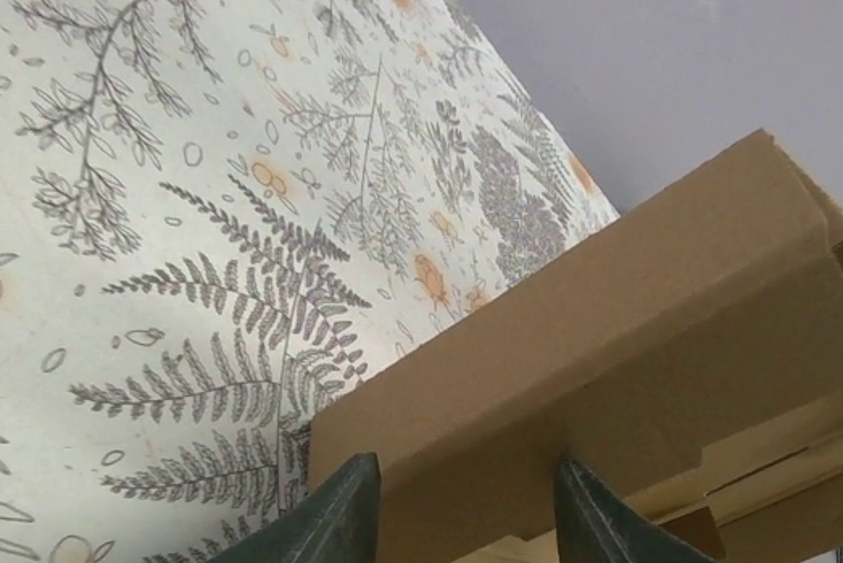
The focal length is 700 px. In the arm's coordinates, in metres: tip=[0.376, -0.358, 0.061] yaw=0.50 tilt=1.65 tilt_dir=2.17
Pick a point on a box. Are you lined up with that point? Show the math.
Box: pixel (679, 358)
Going straight down, the gripper lands at: (470, 468)
Offset right in the picture ≈ 0.003 m
Offset up in the picture ≈ 0.002 m
Picture right, in the arm's axes = (cos(yaw), sin(yaw)) = (cos(0.50), sin(0.50)) = (0.878, 0.479)
Picture up, in the arm's axes = (-sin(yaw), cos(yaw)) = (-0.479, 0.878)
Move = offset right × picture right + offset up × picture up = 0.003 × (0.878, 0.479) + 0.002 × (-0.479, 0.878) = (0.002, 0.003) m
New position = tip + move = (0.376, -0.358) + (0.002, 0.003) = (0.378, -0.355) m
Length of the move = √(0.002² + 0.003²) = 0.004 m
Lined up (within 0.02 m)? 0.004 < 0.02, so yes
